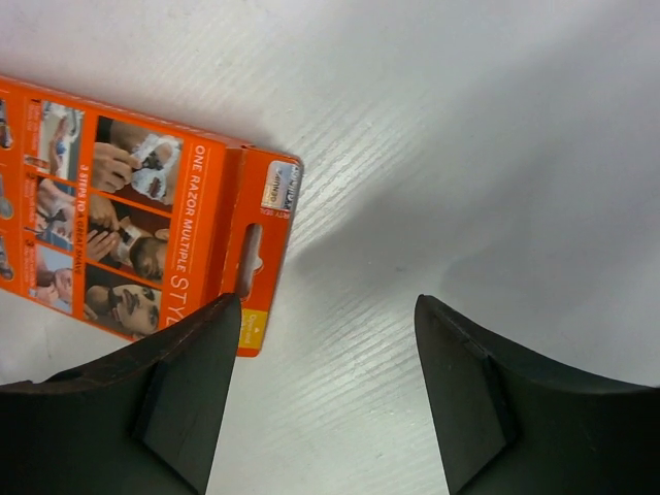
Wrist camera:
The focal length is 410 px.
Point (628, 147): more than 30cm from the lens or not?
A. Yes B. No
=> B
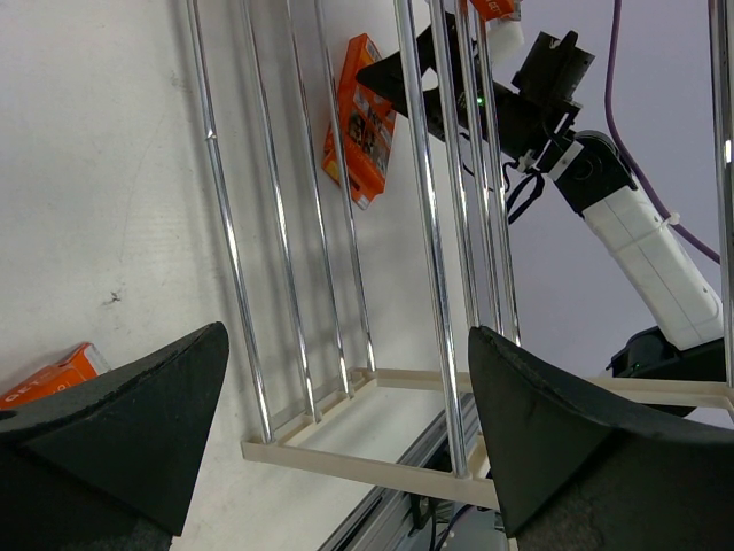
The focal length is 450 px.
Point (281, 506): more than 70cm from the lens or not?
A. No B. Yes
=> A
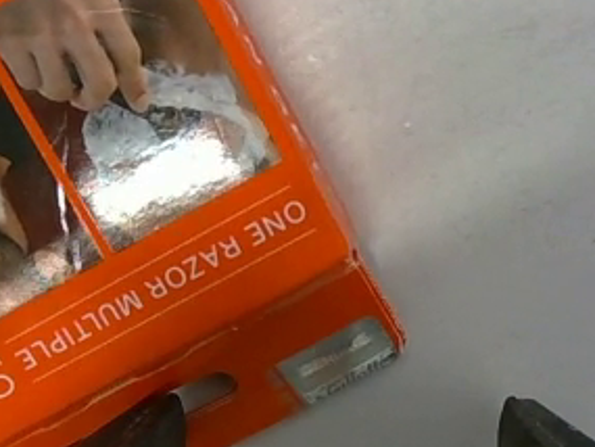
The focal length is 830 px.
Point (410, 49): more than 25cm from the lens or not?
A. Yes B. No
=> B
